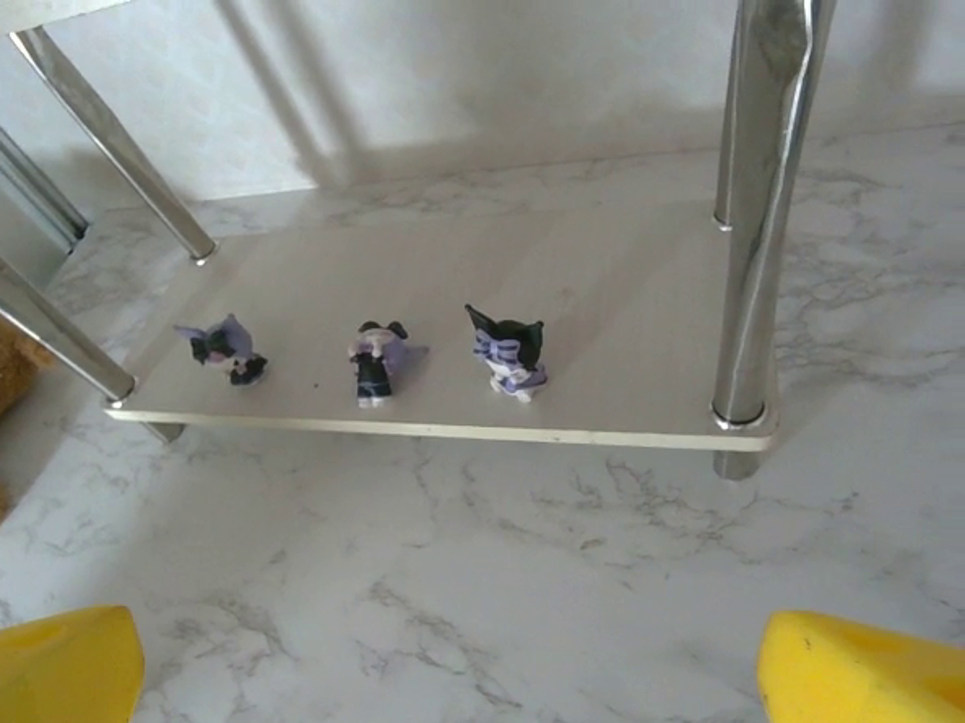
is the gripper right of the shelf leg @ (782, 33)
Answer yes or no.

no

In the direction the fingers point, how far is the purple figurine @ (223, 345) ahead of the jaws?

The forward distance from the fingertips along the gripper's axis to the purple figurine @ (223, 345) is 13.5 inches.

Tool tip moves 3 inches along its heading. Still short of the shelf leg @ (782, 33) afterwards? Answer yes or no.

yes

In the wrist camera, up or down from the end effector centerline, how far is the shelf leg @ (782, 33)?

The end-effector-frame vertical offset from the gripper line to the shelf leg @ (782, 33) comes out to 3.6 inches up.

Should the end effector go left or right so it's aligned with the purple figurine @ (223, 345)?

Compared with the jaws, the purple figurine @ (223, 345) is off to the left.

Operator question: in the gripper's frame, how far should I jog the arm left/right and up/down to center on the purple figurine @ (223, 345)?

To line the gripper up with the purple figurine @ (223, 345) in its own frame, it should move 6.2 inches left and 3.2 inches down.

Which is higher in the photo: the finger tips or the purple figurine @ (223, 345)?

In the photo, the purple figurine @ (223, 345) appears higher than the finger tips.

